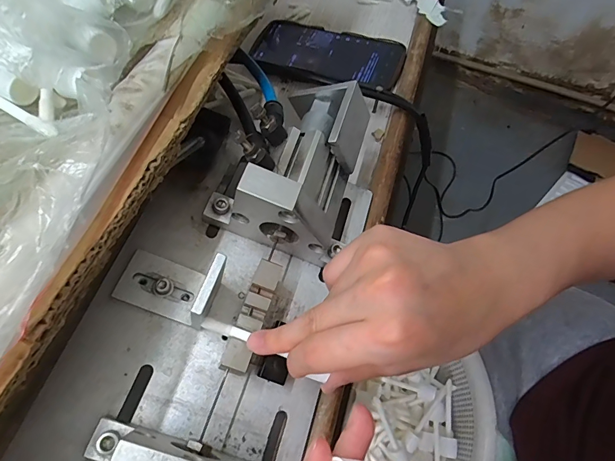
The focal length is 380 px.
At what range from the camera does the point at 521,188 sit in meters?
1.266

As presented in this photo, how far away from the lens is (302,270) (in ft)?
0.957

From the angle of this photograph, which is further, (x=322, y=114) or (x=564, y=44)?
(x=564, y=44)

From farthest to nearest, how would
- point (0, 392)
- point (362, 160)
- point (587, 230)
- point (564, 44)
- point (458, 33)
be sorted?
point (458, 33) > point (564, 44) > point (362, 160) > point (587, 230) > point (0, 392)

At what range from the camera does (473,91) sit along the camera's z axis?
143.0 cm

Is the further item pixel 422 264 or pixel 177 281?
pixel 177 281

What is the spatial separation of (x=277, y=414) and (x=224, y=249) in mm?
118

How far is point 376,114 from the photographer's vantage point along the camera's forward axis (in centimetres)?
40.0

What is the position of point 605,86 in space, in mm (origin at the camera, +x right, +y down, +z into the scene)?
(908, -438, 1171)

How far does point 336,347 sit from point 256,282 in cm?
8.5

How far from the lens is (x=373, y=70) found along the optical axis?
0.417 metres

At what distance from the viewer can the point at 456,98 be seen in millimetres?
1390

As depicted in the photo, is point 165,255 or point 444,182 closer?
point 165,255

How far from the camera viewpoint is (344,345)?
17.4 cm

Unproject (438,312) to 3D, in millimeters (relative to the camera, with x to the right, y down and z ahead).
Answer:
(59, 37, 174)

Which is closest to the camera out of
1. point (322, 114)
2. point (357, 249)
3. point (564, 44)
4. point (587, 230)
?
point (357, 249)

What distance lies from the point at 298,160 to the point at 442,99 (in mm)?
1290

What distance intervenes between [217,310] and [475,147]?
1252 millimetres

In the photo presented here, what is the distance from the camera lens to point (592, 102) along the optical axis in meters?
1.231

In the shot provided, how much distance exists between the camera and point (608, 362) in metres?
0.343

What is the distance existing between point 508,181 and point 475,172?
0.349 feet

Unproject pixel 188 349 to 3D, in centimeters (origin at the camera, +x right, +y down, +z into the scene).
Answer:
(-7.7, 7.8, 25.0)

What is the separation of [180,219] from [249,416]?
14.3cm
